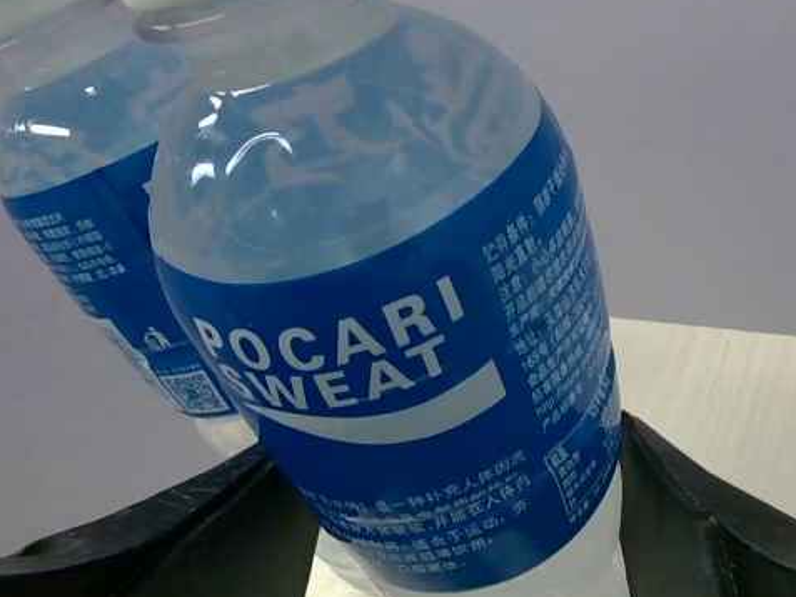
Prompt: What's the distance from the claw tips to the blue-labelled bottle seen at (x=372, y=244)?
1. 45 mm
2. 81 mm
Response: 2

